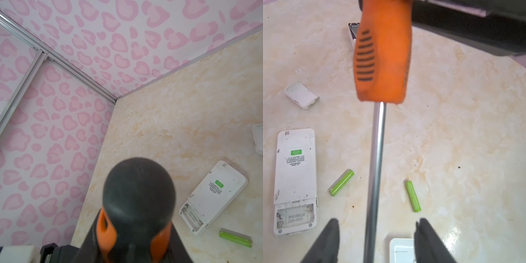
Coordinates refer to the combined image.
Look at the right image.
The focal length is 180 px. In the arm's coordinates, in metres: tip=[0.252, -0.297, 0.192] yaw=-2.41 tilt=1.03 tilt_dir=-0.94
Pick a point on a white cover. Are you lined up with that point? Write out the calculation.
White cover: pixel (401, 261)
Where the gripper would land, going straight down: (375, 230)
Error right in the image: about 0.064 m
Error up in the image: about -0.023 m
Image right, in the arm's axes = (cos(yaw), sin(yaw)) = (cos(-2.41), sin(-2.41)) = (-0.744, -0.668)
Image up, in the arm's axes = (-sin(yaw), cos(yaw)) = (0.668, -0.744)
Move = error right * image right + error up * image up = 0.064 * (-0.744, -0.668) + (-0.023) * (0.668, -0.744) = (-0.063, -0.026) m
Target = tip + move = (0.252, -0.297) + (-0.063, -0.026) = (0.189, -0.323) m
Distance to move = sqrt((-0.063)^2 + (-0.026)^2) = 0.068 m
Lined up (within 0.02 m)? 0.068 >= 0.02, so no
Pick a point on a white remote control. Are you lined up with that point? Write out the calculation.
White remote control: pixel (295, 181)
Where the gripper would land, going straight down: (375, 230)
Error right in the image: about -0.086 m
Error up in the image: about 0.065 m
Image right, in the arm's axes = (cos(yaw), sin(yaw)) = (cos(-2.41), sin(-2.41)) = (-0.744, -0.668)
Image up, in the arm's axes = (-sin(yaw), cos(yaw)) = (0.668, -0.744)
Move = error right * image right + error up * image up = -0.086 * (-0.744, -0.668) + 0.065 * (0.668, -0.744) = (0.107, 0.009) m
Target = tip + move = (0.252, -0.297) + (0.107, 0.009) = (0.359, -0.288) m
Distance to move = sqrt(0.107^2 + 0.009^2) = 0.107 m
Lined up (within 0.02 m)? 0.107 >= 0.02, so no
